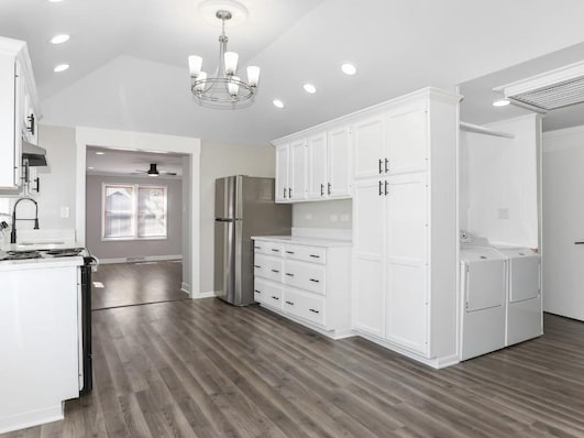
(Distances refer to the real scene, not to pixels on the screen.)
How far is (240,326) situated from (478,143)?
3.54m

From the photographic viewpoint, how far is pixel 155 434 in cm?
222

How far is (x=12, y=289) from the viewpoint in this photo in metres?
2.30

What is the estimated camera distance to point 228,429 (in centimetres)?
227

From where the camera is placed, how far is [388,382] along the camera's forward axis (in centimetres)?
293

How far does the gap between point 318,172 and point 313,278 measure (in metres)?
1.27

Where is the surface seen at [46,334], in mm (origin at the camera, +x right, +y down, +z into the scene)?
(-1500, 703, 2399)

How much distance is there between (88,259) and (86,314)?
38 cm

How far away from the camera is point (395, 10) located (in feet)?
10.1

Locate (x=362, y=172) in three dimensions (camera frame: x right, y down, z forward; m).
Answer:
(0.70, -0.46, 3.90)

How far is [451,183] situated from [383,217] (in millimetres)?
650

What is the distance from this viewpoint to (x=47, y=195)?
15.7ft

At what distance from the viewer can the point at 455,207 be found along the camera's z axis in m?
3.36

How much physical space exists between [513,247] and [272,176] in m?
3.78

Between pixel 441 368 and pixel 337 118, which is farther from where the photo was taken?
pixel 337 118

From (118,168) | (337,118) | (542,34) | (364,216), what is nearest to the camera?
(542,34)

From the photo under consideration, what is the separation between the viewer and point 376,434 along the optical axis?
2.23m

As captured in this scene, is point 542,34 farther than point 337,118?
No

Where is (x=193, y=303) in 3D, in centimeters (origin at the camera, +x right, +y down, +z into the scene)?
(-140, 119, 554)

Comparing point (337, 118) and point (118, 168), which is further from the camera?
point (118, 168)

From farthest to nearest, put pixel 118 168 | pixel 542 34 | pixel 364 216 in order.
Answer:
pixel 118 168
pixel 364 216
pixel 542 34

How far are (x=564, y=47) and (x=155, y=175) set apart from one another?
8616 millimetres

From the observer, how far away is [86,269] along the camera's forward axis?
275cm
